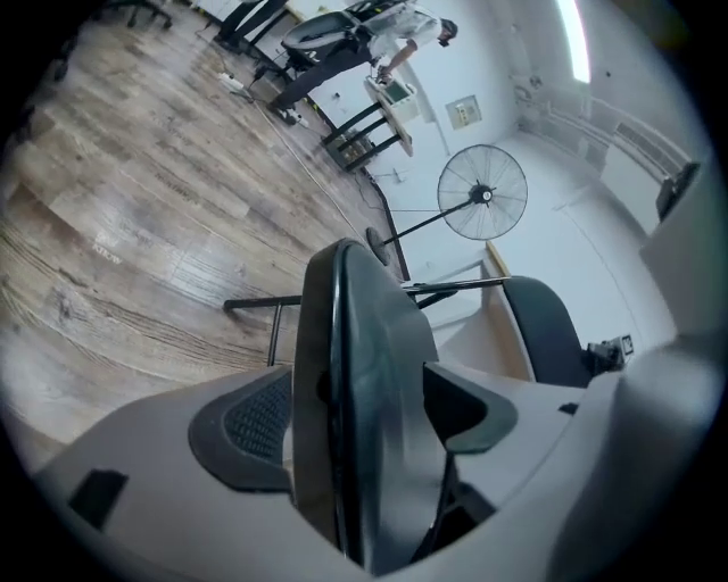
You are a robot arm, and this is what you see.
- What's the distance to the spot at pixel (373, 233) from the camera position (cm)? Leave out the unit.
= 168.1
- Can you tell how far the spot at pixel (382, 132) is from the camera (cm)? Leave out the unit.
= 215.8
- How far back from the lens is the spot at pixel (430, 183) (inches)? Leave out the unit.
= 100.9
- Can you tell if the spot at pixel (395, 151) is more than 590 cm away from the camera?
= No.
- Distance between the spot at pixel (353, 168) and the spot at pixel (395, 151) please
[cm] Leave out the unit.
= 125.3
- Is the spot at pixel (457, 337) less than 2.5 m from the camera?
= Yes.
